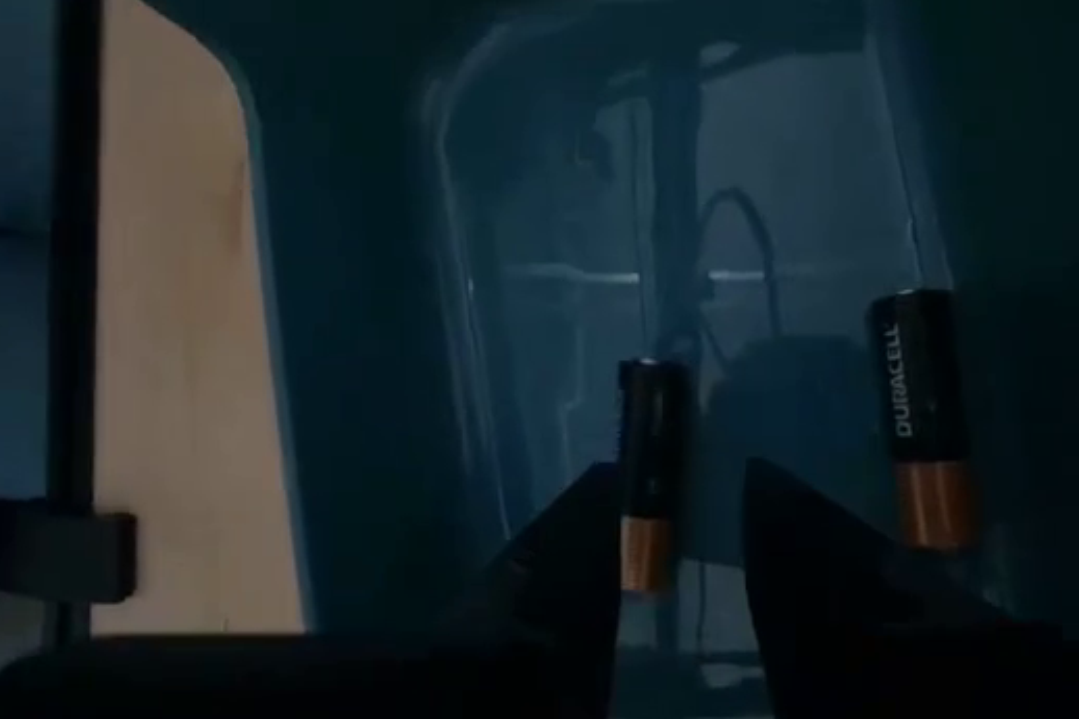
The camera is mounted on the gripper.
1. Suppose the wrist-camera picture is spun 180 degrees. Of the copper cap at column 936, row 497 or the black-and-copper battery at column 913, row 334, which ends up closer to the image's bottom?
the black-and-copper battery
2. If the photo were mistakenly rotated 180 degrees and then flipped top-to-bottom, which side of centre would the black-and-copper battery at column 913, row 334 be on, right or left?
left
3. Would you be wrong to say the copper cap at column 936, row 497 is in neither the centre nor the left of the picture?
no
